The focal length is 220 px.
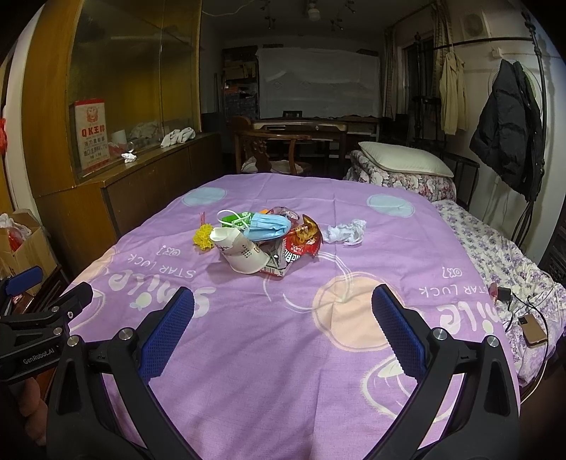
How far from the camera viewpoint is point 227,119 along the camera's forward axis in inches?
121.85

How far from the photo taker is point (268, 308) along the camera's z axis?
12.07 inches

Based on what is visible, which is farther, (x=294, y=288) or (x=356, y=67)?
(x=356, y=67)

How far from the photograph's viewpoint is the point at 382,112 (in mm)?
2701

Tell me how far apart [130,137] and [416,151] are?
193.7 cm

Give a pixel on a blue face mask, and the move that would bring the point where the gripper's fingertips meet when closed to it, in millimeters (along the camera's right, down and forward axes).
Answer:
(267, 226), offset (-27, -36, 208)

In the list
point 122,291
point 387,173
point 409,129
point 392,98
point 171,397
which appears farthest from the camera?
point 392,98

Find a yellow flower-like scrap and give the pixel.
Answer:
(202, 238)

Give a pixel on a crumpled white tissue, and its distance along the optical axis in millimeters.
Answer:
(345, 232), 450 millimeters

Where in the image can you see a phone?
(532,331)

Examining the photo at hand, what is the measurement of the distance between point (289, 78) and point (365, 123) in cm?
138.8

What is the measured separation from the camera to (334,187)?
73.5 centimetres

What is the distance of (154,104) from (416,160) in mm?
1969

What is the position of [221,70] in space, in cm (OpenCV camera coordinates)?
(-102.8, -255.7, 279.3)

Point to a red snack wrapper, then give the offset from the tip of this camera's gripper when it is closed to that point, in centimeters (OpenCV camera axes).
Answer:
(301, 246), offset (2.8, -0.3, 24.2)

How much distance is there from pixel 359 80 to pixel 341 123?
1688mm

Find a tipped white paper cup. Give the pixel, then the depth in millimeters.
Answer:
[244, 253], 343 millimeters

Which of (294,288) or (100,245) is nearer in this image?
(294,288)

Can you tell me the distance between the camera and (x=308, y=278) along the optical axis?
36.3 centimetres

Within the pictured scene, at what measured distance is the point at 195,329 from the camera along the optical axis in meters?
0.268

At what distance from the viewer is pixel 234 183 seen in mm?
813

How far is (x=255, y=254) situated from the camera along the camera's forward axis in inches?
13.76

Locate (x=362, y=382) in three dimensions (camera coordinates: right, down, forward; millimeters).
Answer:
(93, 185, 199)
